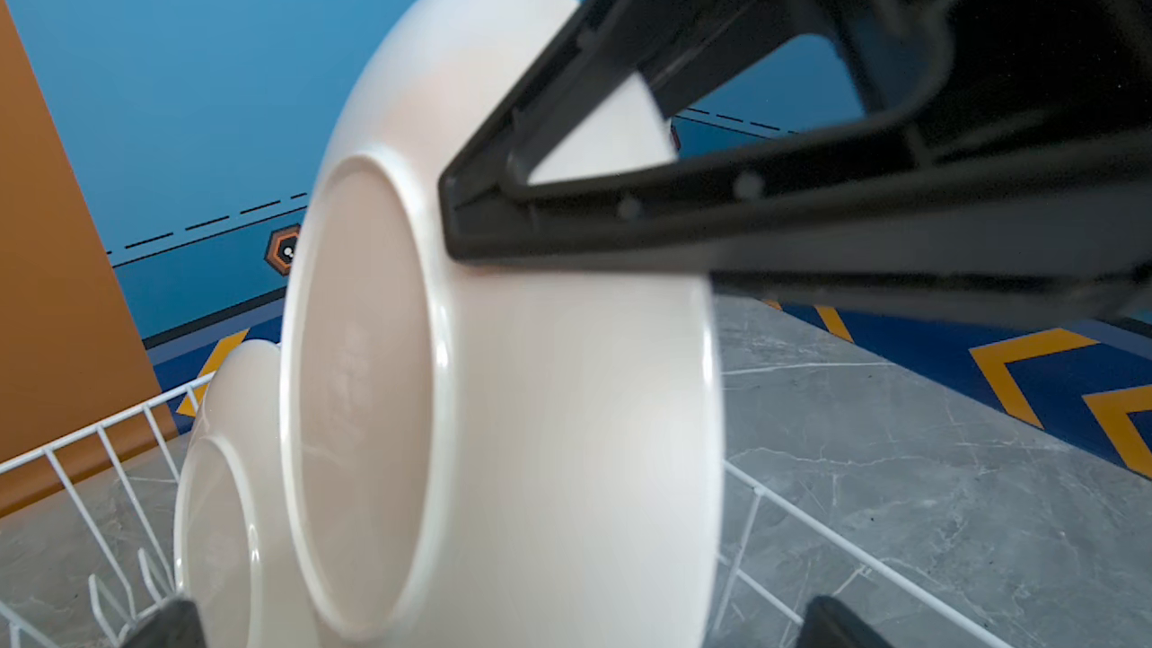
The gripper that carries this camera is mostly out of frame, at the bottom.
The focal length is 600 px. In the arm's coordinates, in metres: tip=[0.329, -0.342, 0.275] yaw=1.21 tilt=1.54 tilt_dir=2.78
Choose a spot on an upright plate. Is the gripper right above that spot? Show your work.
Upright plate: at (505, 432)
Where the gripper would land: (499, 637)
Gap right in the picture ≈ 0.001 m
Gap up in the picture ≈ 0.013 m
Picture right, in the arm's axes = (cos(yaw), sin(yaw)) = (cos(1.21), sin(1.21)) = (0.353, 0.936)
Picture up, in the arm's axes = (-sin(yaw), cos(yaw)) = (-0.936, 0.353)
Move = gap right · picture right + gap up · picture up = 0.001 · (0.353, 0.936) + 0.013 · (-0.936, 0.353) = (-0.012, 0.006) m
Goal = tip + move = (0.329, -0.342) + (-0.012, 0.006) = (0.317, -0.336) m
Length of the move = √((-0.012)² + 0.006²) = 0.013 m
Lined up (within 0.02 m)? 0.013 < 0.02, so yes
